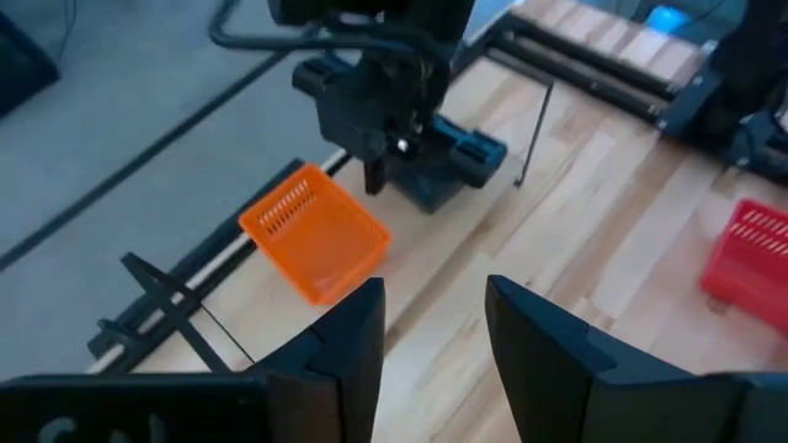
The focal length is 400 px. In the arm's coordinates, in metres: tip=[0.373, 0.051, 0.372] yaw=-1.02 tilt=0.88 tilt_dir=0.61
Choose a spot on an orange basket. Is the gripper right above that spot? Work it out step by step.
Orange basket: at (313, 229)
Where the gripper would land: (432, 417)
Gap right in the image: about -0.148 m
Gap up in the image: about 0.222 m
Image right, in the arm's axes = (cos(yaw), sin(yaw)) = (cos(-1.02), sin(-1.02)) = (0.523, -0.852)
Image up, in the arm's axes = (-sin(yaw), cos(yaw)) = (0.852, 0.523)
Move = gap right * image right + gap up * image up = -0.148 * (0.523, -0.852) + 0.222 * (0.852, 0.523) = (0.112, 0.242) m
Goal = tip + move = (0.373, 0.051) + (0.112, 0.242) = (0.485, 0.293) m
Distance to move = sqrt(0.112^2 + 0.242^2) = 0.267 m
Lined up (within 0.02 m)? 0.267 >= 0.02, so no
